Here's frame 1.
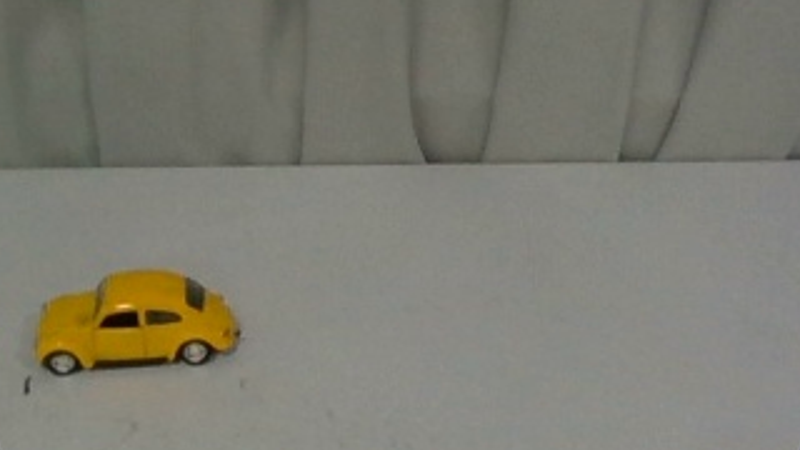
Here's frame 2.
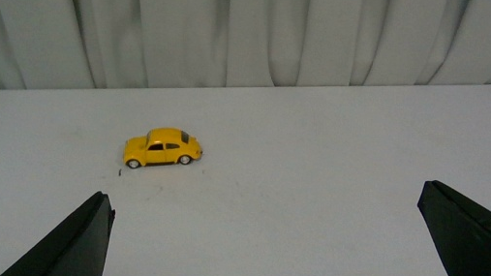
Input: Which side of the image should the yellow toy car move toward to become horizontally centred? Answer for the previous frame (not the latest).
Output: Right
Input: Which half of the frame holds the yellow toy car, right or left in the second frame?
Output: Left
